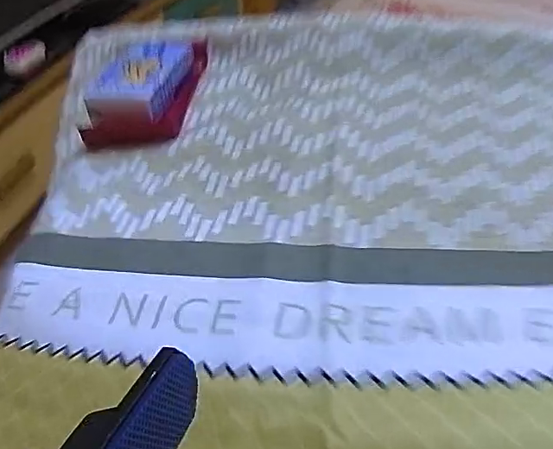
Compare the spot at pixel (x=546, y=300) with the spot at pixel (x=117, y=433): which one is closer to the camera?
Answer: Going with the spot at pixel (x=117, y=433).
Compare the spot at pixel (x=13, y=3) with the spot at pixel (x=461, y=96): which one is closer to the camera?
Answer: Going with the spot at pixel (x=461, y=96).
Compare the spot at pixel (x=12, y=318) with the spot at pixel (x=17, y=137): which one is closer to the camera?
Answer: Going with the spot at pixel (x=12, y=318).
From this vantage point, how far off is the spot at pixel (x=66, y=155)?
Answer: The depth is 321 millimetres.
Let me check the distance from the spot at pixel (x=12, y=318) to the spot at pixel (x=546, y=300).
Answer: Somewhere around 246 millimetres.
